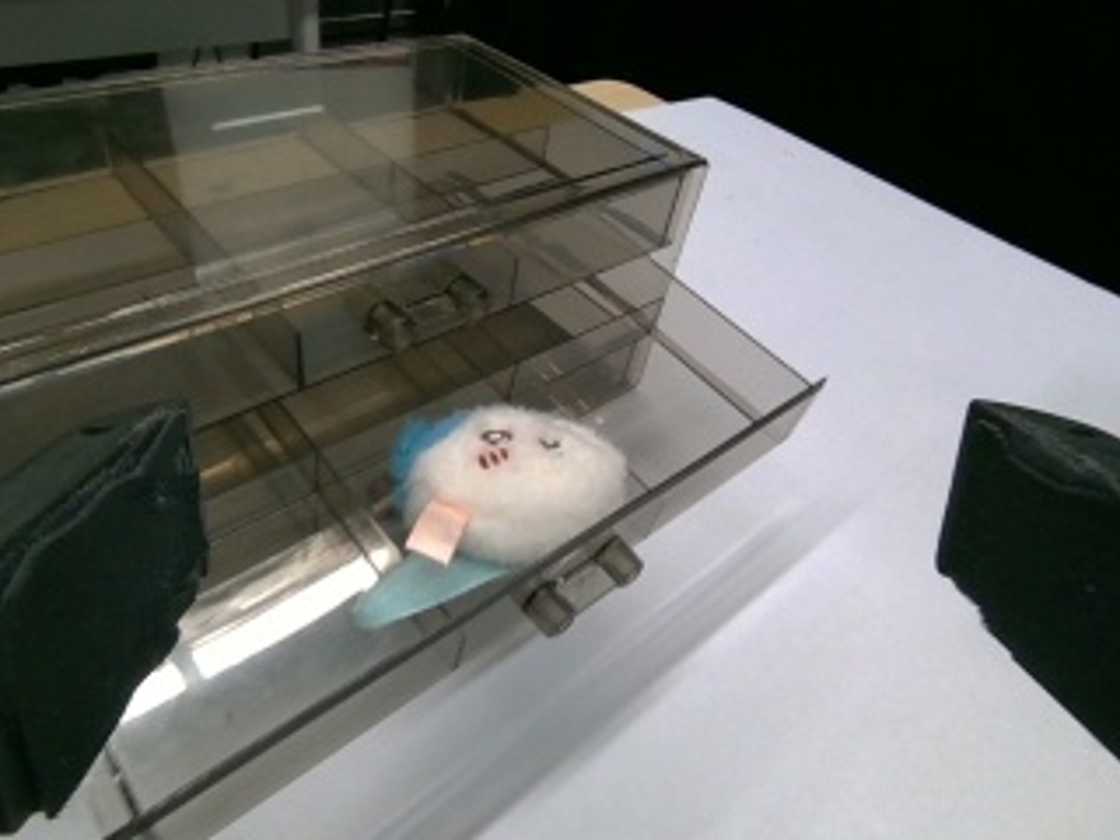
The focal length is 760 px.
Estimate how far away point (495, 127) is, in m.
0.307
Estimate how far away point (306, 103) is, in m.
0.279
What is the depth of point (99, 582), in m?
0.071
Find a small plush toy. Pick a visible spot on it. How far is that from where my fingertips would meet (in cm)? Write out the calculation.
Where the fingertips would meet: at (586, 470), depth ≈ 11.4 cm
Small plush toy: at (509, 474), depth ≈ 18.3 cm
Ahead = object depth - fingertip depth = 18.3 - 11.4 = 6.9 cm
Right of the fingertips ≈ -1.3 cm
Down from the fingertips ≈ 0.5 cm
Total distance = √(ahead² + right² + down²) = √(6.9² + (-1.3)² + 0.5²) = 7.0 cm
